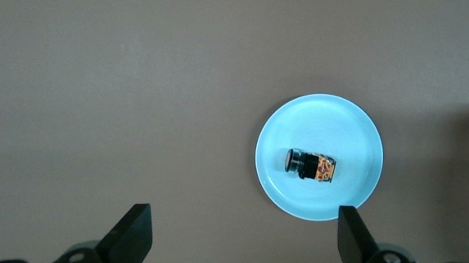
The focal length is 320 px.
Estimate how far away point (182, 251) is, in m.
0.480
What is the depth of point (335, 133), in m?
0.475
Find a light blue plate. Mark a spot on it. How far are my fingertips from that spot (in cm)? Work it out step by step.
Where the fingertips would meet: pixel (244, 222), depth ≈ 16.4 cm
Light blue plate: pixel (326, 124), depth ≈ 47.5 cm
Forward = object depth - fingertip depth = 47.5 - 16.4 = 31.1 cm
Right of the fingertips ≈ 10.2 cm
Down from the fingertips ≈ -3.0 cm
Straight-line distance = √(forward² + right² + down²) = √(31.1² + 10.2² + (-3.0)²) = 32.9 cm
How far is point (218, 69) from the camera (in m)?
0.474
